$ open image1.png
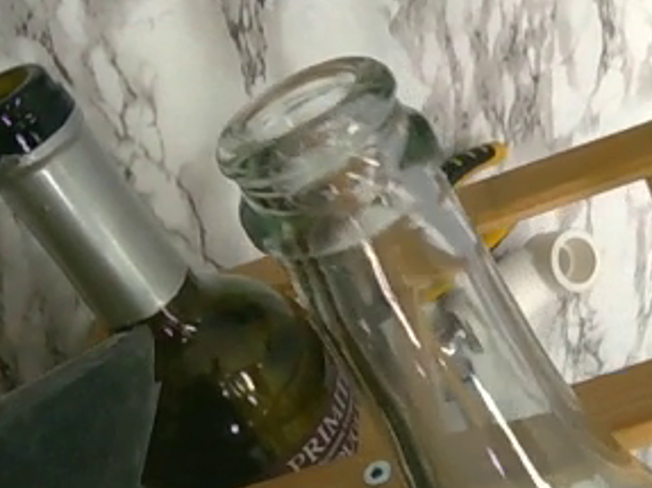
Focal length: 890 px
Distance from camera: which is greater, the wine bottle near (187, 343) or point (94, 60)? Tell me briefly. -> Point (94, 60) is further away.
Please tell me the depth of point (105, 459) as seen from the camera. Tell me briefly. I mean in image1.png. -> I'd estimate 13.1 cm.
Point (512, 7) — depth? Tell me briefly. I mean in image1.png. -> Close to 45.9 cm.
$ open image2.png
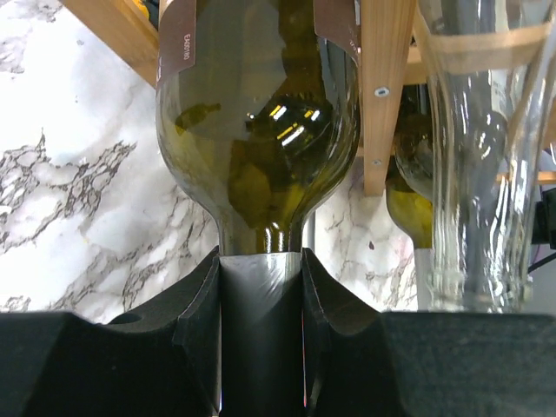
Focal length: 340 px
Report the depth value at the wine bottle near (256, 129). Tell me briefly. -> Estimated at 10.0 cm.
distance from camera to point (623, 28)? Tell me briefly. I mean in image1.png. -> It's 52.6 cm away.
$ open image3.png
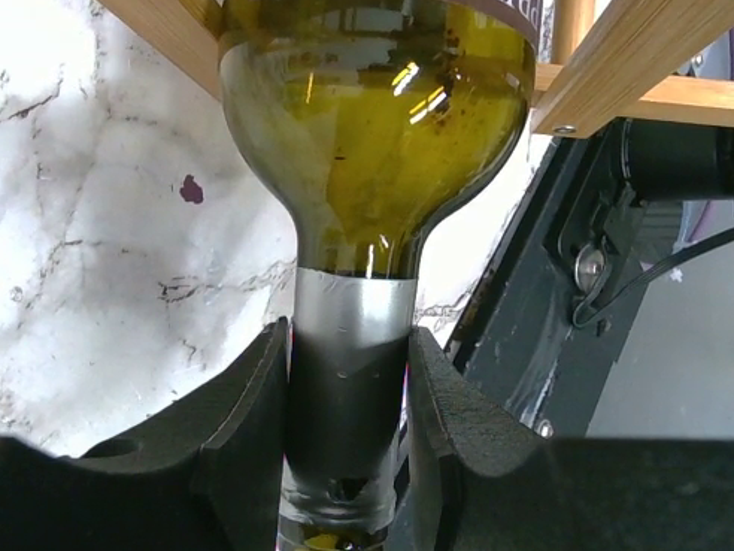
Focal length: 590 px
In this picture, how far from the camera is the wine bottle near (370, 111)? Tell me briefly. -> Roughly 10.8 cm from the viewpoint.
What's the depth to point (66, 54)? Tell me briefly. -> I'd estimate 16.9 cm.
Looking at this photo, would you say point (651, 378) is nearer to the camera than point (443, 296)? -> No.
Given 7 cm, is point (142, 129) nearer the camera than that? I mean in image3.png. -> No.
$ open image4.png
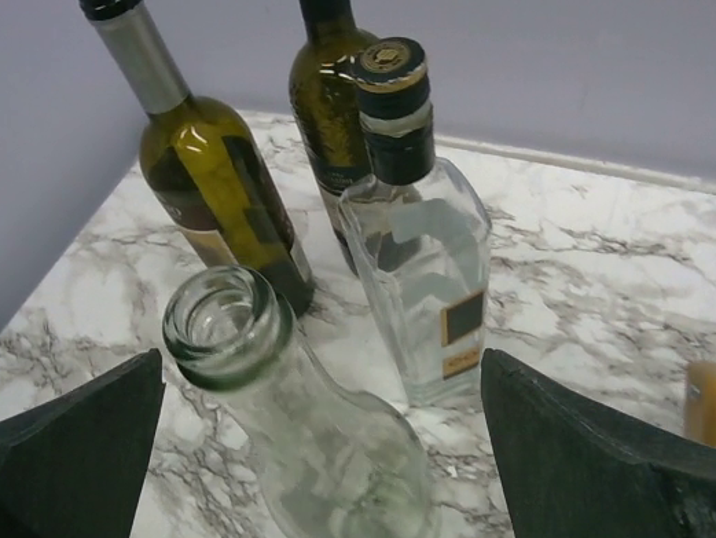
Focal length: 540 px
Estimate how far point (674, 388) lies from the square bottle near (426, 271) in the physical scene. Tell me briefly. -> Around 24.7 cm.
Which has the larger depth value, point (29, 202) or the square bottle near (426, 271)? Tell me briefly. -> Point (29, 202) sits farther back.
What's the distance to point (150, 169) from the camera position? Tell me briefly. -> Somewhere near 32.9 cm.
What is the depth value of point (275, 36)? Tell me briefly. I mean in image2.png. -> It's about 10.0 cm away.
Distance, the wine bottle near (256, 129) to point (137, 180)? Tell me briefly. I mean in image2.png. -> About 18.2 cm.
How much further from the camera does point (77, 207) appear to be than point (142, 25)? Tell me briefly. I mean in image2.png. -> Point (77, 207) is 10.0 cm farther back.
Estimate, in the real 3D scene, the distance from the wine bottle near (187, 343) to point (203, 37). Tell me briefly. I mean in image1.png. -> About 14.4 cm apart.
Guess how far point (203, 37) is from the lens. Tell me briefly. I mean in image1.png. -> Around 35.4 cm.
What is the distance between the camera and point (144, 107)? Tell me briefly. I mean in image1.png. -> Maybe 34.4 cm.
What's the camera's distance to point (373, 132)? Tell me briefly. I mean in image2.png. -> Close to 22.0 cm.
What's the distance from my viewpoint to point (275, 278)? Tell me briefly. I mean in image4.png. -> Roughly 41.8 cm from the viewpoint.
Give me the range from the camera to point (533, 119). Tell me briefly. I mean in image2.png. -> Maybe 11.1 cm.
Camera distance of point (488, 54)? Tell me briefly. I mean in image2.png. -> Approximately 11.2 cm.
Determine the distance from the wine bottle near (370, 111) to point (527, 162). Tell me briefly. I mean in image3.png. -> Estimated: 22.1 cm.
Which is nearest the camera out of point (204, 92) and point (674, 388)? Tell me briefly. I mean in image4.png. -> Closer: point (674, 388)
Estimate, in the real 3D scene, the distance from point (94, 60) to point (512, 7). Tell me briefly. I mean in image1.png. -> roughly 22.9 cm
